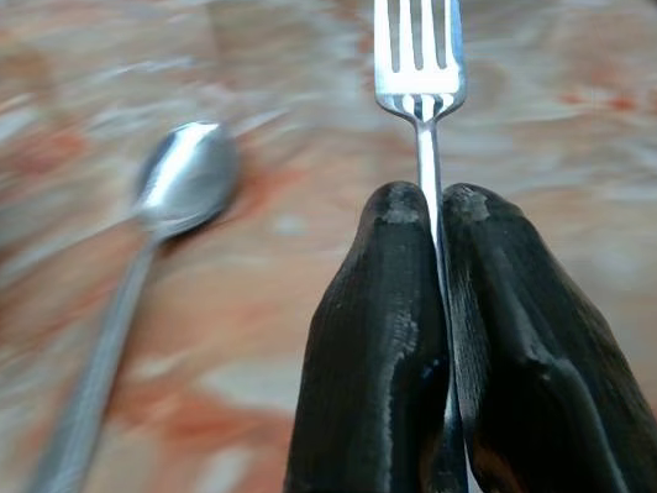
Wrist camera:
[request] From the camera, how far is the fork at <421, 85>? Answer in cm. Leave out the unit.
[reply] 12.2
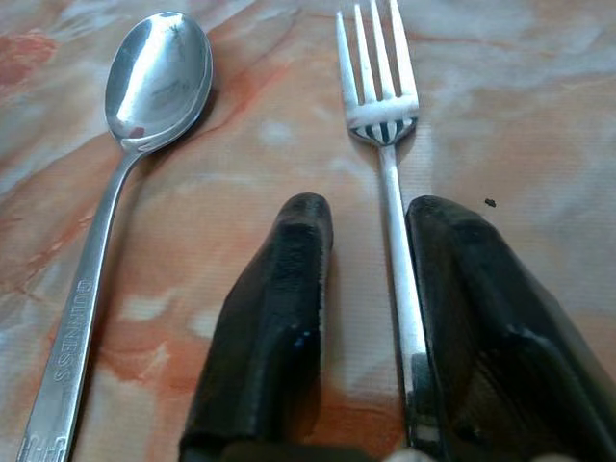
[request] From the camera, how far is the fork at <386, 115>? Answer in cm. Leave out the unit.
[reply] 11.9
